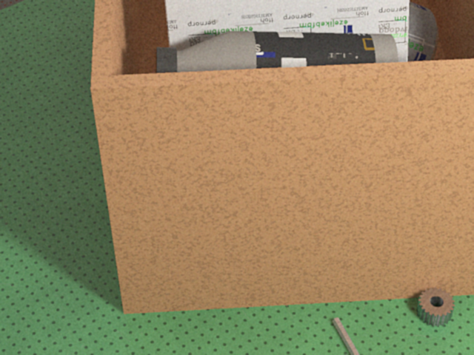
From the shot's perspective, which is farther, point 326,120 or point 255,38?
point 255,38

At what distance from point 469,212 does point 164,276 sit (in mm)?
213

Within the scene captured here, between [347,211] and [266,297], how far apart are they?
10.5cm

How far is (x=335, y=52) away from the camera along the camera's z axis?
0.661 meters

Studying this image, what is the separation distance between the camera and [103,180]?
0.835 m

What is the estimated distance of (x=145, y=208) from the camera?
66.2 cm

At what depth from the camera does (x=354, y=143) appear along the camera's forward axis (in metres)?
0.630

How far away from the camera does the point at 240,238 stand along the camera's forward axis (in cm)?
69.0

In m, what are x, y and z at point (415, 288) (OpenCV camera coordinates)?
(0.130, 0.080, 0.744)

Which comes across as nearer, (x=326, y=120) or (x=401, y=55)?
(x=326, y=120)

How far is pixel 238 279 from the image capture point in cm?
72.3

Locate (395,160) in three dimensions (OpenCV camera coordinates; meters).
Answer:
(0.100, -0.010, 0.644)

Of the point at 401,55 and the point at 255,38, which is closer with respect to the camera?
the point at 255,38

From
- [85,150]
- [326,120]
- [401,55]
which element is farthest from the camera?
[85,150]

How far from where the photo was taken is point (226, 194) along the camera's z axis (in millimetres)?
656

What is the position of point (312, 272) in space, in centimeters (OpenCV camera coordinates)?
(5.3, 6.7, 72.3)

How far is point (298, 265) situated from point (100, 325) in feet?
0.491

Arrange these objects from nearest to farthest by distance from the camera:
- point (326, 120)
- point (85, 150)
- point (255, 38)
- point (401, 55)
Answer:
point (326, 120) < point (255, 38) < point (401, 55) < point (85, 150)

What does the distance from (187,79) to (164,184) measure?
0.085 m

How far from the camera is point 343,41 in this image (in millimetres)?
667

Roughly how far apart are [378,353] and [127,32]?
0.305 meters

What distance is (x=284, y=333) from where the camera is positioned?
73.2 centimetres

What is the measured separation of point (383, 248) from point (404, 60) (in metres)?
0.132
